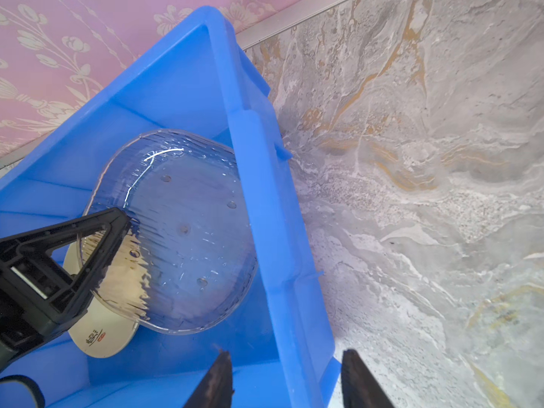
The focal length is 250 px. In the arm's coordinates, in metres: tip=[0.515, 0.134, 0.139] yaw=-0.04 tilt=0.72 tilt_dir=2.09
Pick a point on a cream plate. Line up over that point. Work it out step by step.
Cream plate: at (101, 337)
Going straight down, the gripper lands at: (309, 343)
Error right in the image ≈ -0.290 m
Error up in the image ≈ -0.055 m (measured in the arm's xy plane; from this camera angle, the point appears above the landing spot)
Image right, in the arm's axes = (cos(yaw), sin(yaw)) = (cos(-0.04), sin(-0.04)) = (0.999, -0.040)
Image up, in the arm's axes = (-sin(yaw), cos(yaw)) = (0.040, 0.999)
Move = error right · image right + error up · image up = -0.290 · (0.999, -0.040) + (-0.055) · (0.040, 0.999) = (-0.292, -0.043) m
Goal = tip + move = (0.515, 0.134) + (-0.292, -0.043) = (0.223, 0.091) m
Distance to move = √((-0.292)² + (-0.043)²) = 0.295 m
Lined up before moving (within 0.02 m)? 0.295 ≥ 0.02, so no
